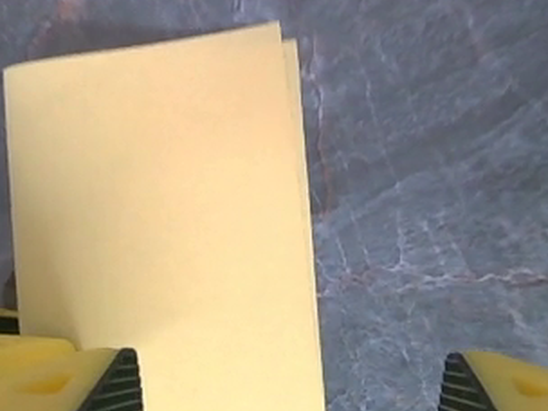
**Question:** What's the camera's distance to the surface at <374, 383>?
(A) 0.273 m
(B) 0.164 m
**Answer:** (B)

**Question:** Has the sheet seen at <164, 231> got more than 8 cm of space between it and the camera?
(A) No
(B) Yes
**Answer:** (B)

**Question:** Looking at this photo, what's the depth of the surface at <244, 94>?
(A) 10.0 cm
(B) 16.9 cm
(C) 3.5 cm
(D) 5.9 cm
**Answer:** (B)

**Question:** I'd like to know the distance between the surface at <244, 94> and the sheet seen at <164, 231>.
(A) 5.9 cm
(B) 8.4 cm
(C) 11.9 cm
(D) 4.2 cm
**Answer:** (D)

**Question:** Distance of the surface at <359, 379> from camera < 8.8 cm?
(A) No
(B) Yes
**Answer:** (A)

